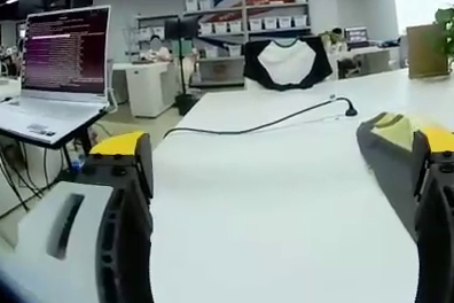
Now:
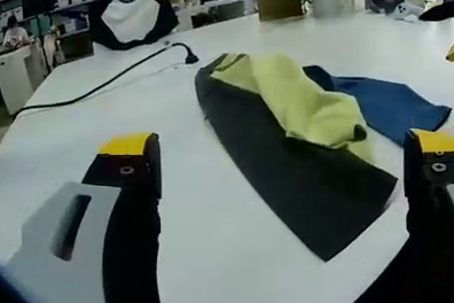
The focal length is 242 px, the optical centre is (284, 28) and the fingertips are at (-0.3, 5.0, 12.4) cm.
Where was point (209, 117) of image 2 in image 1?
[372, 169]
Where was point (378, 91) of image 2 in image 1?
out of view
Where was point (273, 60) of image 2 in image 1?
[428, 123]
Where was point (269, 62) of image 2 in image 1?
[425, 125]
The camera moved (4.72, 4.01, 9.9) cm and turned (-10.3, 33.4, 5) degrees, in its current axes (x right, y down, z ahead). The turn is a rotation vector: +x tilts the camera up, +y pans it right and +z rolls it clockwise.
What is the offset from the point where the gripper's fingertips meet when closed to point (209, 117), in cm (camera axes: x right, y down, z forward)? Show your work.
In image 1: (372, 169)
Lens distortion: too large to triangulate
Depth by eye ~ 30.5 cm
Right of the camera ~ -10.4 cm
Down from the camera ~ 12.3 cm
Offset = (right, down, depth) - fingertips = (-10.4, 12.3, 30.5) - (-0.3, 5.0, 12.4) = (-10.1, 7.3, 18.1) cm
Would the fingertips close on that exact spot? no
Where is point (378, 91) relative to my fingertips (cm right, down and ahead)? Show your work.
In image 1: out of view, so can't triangulate
Depth by eye ~ 31.9 cm
Right of the camera ~ 13.5 cm
Down from the camera ~ 9.0 cm
Offset = (right, down, depth) - fingertips = (13.5, 9.0, 31.9) - (-0.3, 5.0, 12.4) = (13.8, 4.0, 19.5) cm
Would the fingertips close on that exact spot? no
